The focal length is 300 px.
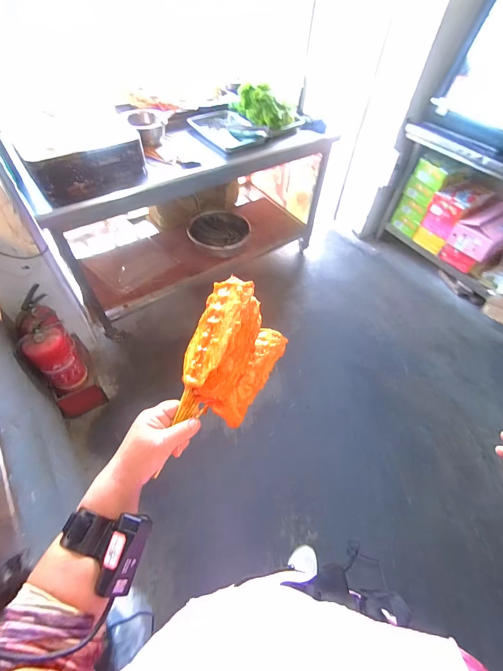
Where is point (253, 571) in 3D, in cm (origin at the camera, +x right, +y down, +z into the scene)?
(0.7, 89.2, 114.5)

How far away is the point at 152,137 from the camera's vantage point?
1.355 m

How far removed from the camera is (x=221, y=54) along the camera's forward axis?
5.060 feet

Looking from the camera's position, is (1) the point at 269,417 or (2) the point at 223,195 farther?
(2) the point at 223,195

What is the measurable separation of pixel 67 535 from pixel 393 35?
2379mm

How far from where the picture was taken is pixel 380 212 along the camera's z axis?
2.206 meters

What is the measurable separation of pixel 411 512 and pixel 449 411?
56.3 centimetres

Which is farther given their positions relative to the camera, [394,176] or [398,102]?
[394,176]

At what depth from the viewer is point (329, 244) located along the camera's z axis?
8.051 ft

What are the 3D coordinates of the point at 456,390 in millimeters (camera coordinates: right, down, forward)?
(1106, 294, 1634)

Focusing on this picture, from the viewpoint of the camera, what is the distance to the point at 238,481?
1317mm

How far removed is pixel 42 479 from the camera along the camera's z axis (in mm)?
796

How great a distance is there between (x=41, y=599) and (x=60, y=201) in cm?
127.0

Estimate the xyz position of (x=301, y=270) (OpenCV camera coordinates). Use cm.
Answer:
(36.0, -46.4, 217.5)

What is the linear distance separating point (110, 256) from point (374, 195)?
1.795 m

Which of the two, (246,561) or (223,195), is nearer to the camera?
(246,561)

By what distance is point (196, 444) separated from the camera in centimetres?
136.3

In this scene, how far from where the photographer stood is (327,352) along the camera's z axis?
5.776 ft

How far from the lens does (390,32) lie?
1.591 m

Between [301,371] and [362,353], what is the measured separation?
41.6cm

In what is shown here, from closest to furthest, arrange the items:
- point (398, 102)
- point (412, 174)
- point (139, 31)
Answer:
1. point (139, 31)
2. point (398, 102)
3. point (412, 174)

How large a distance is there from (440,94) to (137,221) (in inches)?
75.50

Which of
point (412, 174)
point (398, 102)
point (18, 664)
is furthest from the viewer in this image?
point (412, 174)
